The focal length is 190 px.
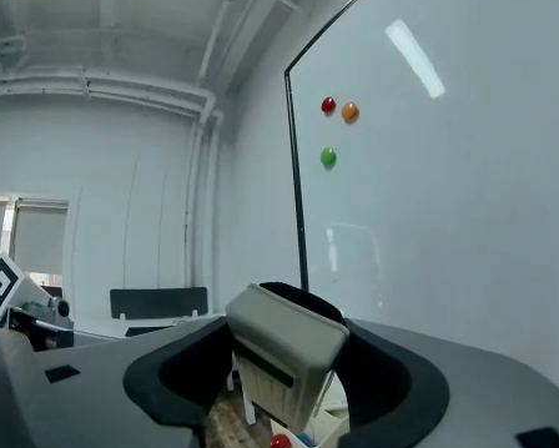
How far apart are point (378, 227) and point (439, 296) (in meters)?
0.107

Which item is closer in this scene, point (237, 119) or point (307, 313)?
point (307, 313)

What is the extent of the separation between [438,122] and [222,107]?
8.485 feet

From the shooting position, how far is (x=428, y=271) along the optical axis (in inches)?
6.42

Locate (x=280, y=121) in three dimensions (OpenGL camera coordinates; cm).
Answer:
(0.1, 70.7, -120.9)

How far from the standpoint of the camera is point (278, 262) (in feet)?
3.579

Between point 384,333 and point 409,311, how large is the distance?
0.158 metres

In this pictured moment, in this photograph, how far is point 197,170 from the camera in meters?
1.848

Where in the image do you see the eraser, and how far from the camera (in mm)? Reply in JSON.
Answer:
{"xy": [288, 358], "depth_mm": 61}

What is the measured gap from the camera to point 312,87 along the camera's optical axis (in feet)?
1.153

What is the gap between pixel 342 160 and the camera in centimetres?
27.9

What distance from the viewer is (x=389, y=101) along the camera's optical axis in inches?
8.06

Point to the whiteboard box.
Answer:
(325, 446)

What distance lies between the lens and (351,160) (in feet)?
0.865

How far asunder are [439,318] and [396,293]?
0.057 metres

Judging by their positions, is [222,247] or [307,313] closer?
[307,313]

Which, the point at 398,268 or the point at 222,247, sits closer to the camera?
the point at 398,268

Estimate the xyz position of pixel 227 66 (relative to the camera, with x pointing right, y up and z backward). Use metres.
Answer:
(-0.606, 1.803, -1.767)

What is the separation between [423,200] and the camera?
17.3 cm
